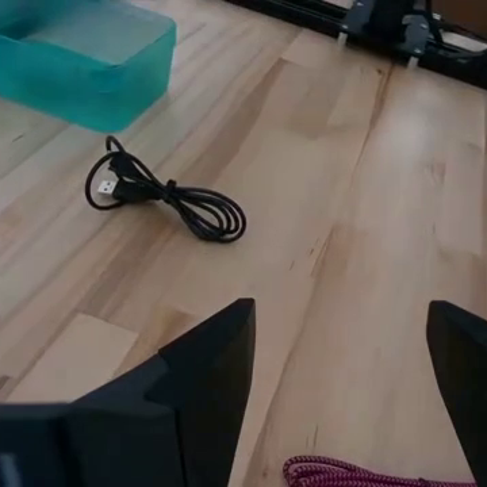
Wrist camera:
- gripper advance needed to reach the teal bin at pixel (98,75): 28.3 centimetres
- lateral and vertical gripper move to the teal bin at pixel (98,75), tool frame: 18.1 centimetres left; 6.7 centimetres up
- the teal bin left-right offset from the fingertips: 18.1 centimetres left
